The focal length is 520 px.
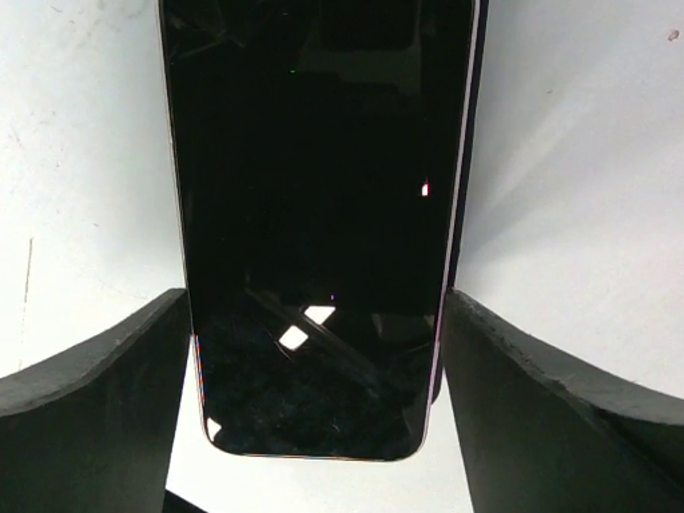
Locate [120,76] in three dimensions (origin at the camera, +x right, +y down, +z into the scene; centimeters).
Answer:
(-6.1, -4.9, 13.9)

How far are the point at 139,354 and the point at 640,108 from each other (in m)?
0.136

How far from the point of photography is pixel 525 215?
0.502ft

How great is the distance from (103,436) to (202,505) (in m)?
0.159

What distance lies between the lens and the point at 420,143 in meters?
0.130

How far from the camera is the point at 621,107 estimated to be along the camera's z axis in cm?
13.7

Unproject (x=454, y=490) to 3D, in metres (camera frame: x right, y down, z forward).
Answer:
(0.044, 0.093, 0.209)

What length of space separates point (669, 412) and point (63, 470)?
3.19 inches

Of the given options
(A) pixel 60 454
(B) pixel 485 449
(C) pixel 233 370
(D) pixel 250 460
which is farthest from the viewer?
(D) pixel 250 460

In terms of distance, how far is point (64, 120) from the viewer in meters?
0.145

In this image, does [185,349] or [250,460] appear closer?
[185,349]

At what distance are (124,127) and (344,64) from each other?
0.068 m

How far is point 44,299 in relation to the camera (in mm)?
175

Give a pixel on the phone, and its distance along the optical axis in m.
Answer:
(315, 159), 0.132 m

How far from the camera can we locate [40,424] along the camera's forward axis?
66 millimetres

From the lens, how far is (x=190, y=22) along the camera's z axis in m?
0.116

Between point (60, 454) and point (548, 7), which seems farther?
point (548, 7)

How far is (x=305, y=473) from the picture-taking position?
210 millimetres
